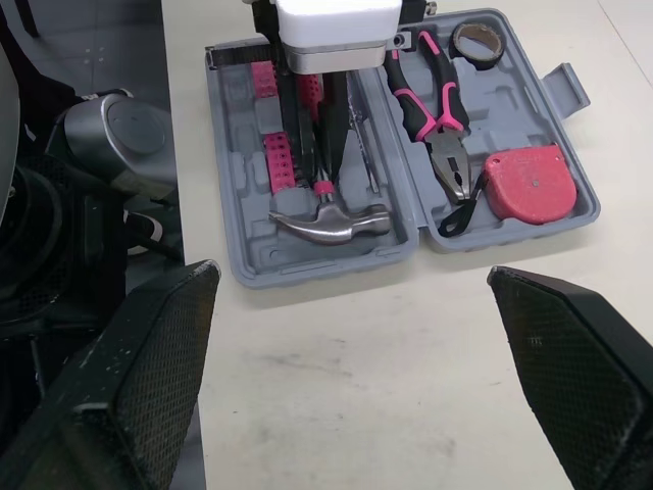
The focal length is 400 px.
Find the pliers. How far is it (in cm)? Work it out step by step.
Position in the image: (441, 132)
Endpoints: (406, 128), (464, 107)
Size in pixels = √((464 − 406)² + (128 − 107)²) = 62 px
Real size ≈ 4.7 cm
Distance from the camera = focal length × real size / size in pixels = 400 × 4.7 / 62 = 30.3 cm
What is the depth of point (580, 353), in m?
0.067
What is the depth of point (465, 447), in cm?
22.9
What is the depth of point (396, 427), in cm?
23.2
